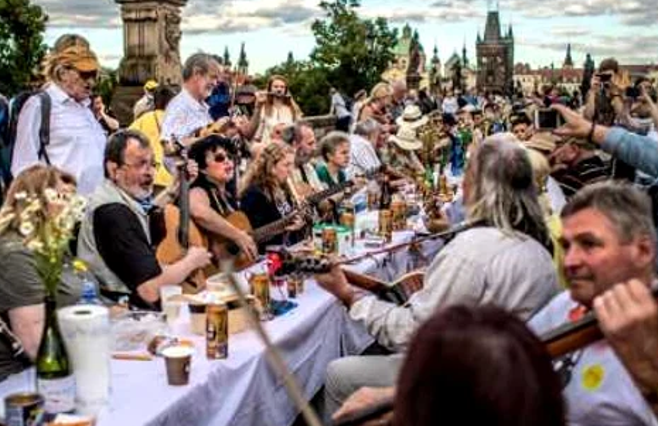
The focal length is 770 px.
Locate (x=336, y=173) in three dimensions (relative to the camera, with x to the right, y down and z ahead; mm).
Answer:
(63, -375, 7304)

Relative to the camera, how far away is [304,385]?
3912mm

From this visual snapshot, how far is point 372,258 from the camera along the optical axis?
515 cm

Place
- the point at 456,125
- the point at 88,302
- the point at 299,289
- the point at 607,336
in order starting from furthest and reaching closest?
the point at 456,125
the point at 299,289
the point at 88,302
the point at 607,336

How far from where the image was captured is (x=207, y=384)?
9.07 ft

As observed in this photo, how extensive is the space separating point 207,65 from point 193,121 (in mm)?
503

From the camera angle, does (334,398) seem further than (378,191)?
No

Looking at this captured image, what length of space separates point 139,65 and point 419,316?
10368mm

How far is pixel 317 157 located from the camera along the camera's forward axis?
7.43 meters

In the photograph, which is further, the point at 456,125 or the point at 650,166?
the point at 456,125

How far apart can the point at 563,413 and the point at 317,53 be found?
1496 inches

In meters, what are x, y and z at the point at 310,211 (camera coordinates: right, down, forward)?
(-0.14, -0.01, 5.84)

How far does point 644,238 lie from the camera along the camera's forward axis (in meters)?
2.24

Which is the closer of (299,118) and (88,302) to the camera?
(88,302)

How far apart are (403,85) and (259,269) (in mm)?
9013

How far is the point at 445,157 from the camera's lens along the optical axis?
35.8 ft

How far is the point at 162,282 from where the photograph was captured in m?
3.82

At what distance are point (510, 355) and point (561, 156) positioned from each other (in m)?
5.79

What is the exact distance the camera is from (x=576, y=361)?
7.20 ft

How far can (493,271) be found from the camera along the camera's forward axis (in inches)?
121

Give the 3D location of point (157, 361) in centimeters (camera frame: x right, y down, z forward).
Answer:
(-66, 57, 290)

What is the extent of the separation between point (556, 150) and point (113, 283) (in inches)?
162

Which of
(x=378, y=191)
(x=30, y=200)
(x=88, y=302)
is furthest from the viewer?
(x=378, y=191)
